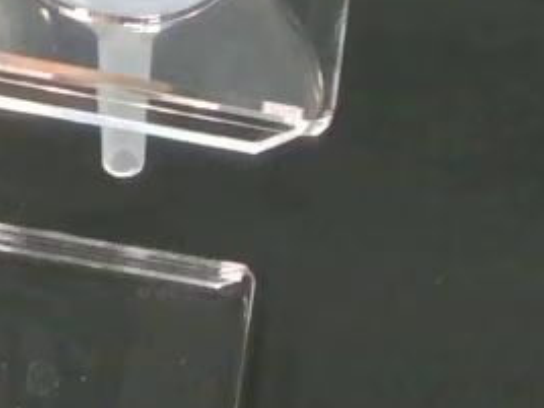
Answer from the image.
Between the surface at 346,350 and the surface at 482,234, the distance is seventy millimetres.
The surface at 478,163 and the surface at 522,204 are twenty-two millimetres apart.
Between the surface at 331,5 and the surface at 346,350, the object deeper in the scene is the surface at 346,350.
In camera coordinates, the surface at 522,204 has a depth of four hundred forty-seven millimetres.
From the lens, the surface at 540,305 is about four hundred twenty-three millimetres away.
